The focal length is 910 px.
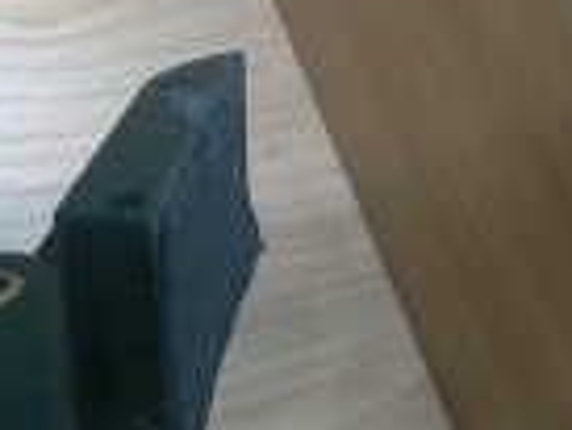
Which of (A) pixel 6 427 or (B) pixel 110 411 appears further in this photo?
(B) pixel 110 411

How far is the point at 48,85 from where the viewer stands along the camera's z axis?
164 mm

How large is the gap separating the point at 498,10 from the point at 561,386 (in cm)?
5.6

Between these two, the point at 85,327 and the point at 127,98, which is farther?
the point at 127,98

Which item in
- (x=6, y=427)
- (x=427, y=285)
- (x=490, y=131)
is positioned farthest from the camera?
(x=427, y=285)

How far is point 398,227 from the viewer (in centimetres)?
16.3

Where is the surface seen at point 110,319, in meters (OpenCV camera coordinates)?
(-0.014, 0.008, 0.078)

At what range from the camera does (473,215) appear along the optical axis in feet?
0.470

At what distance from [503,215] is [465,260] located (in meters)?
0.013

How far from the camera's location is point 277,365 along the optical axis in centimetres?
15.3

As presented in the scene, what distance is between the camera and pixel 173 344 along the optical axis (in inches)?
3.13

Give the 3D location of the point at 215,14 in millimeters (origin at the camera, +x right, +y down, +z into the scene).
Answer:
(-14, -41, 184)

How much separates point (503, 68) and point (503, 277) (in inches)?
1.28

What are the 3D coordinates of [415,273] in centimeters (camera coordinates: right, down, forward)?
(2.3, 1.0, 16.1)

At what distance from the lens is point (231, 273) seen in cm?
10.0

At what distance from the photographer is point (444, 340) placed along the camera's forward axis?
0.156 meters

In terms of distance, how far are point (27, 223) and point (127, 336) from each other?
3.06 inches

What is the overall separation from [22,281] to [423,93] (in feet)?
0.301

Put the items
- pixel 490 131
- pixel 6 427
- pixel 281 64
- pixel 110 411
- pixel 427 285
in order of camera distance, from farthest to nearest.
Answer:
1. pixel 281 64
2. pixel 427 285
3. pixel 490 131
4. pixel 110 411
5. pixel 6 427

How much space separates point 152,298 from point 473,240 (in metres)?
0.079

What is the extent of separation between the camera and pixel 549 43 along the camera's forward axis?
122 millimetres

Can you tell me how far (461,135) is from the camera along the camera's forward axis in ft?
0.468

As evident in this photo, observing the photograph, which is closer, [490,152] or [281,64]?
[490,152]
